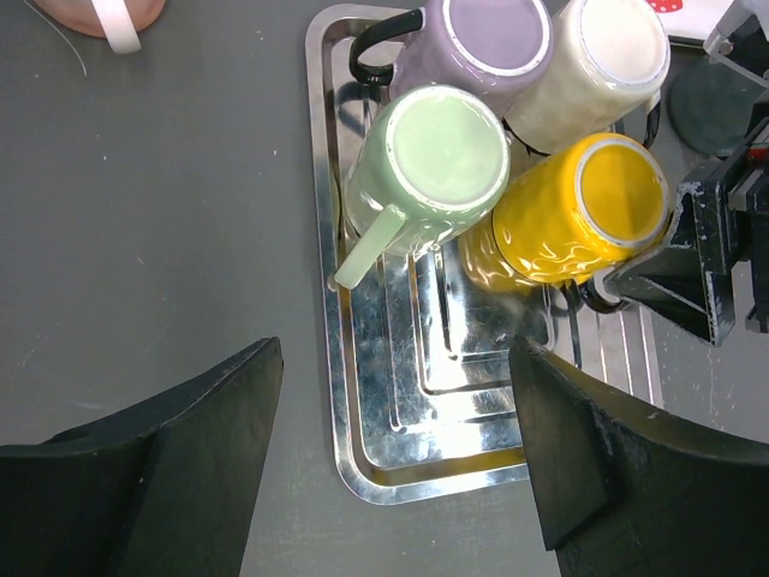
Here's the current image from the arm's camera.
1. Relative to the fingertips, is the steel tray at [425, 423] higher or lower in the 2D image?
Lower
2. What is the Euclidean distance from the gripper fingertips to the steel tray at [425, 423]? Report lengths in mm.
Approx. 192 millimeters
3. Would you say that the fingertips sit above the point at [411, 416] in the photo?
Yes
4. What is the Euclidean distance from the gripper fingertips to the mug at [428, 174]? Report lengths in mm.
Approx. 129 millimeters
